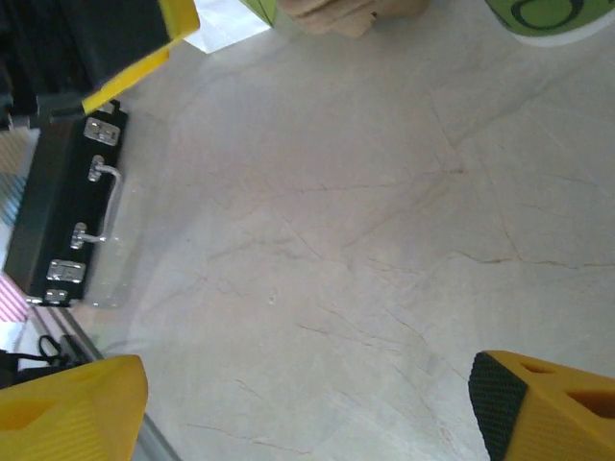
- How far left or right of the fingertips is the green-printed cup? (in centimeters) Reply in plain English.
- Around 11 cm to the right.
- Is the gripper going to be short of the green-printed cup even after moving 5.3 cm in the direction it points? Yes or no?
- yes
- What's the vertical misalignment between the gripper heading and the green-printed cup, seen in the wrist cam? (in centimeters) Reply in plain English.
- Around 8 cm up, I think.
